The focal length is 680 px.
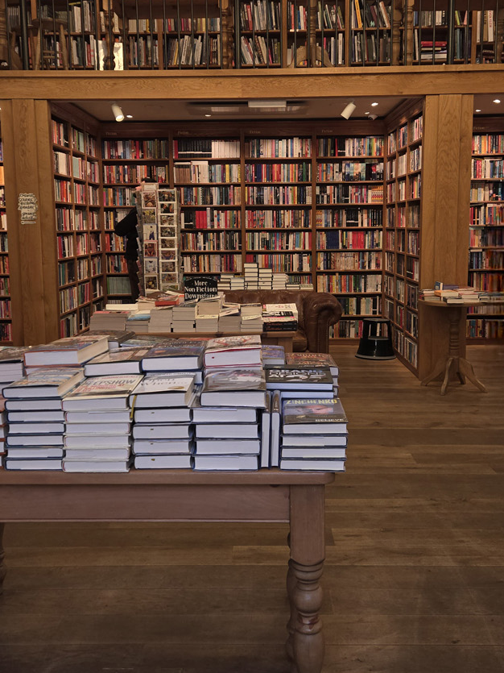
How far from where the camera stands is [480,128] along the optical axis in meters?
7.69

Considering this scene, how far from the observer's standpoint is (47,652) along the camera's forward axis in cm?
218

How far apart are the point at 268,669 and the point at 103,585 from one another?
82cm

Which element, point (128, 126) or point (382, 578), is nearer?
point (382, 578)

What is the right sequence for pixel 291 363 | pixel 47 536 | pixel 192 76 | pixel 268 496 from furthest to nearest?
pixel 192 76 > pixel 47 536 > pixel 291 363 > pixel 268 496

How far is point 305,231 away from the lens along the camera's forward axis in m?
7.92

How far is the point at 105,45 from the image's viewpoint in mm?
7131

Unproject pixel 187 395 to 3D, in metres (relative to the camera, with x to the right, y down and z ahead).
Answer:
(-0.16, 0.15, 1.72)

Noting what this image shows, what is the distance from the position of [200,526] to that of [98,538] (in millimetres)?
465

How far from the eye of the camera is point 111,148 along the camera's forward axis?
7.95 m

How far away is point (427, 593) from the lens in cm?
251

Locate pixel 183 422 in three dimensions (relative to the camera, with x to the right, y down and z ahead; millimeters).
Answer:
(-168, 212, 1681)

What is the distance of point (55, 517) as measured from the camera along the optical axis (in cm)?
172

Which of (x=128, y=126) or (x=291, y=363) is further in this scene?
(x=128, y=126)

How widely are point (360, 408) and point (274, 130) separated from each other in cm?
399

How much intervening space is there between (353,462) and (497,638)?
70.3 inches

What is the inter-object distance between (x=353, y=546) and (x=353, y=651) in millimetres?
772

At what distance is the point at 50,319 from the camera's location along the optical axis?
6.02 m

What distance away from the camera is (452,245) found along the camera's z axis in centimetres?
590

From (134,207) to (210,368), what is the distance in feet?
20.1

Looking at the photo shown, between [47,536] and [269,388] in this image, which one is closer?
[269,388]

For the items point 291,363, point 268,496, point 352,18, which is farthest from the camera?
point 352,18

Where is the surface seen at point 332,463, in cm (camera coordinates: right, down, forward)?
(20, 31, 166)
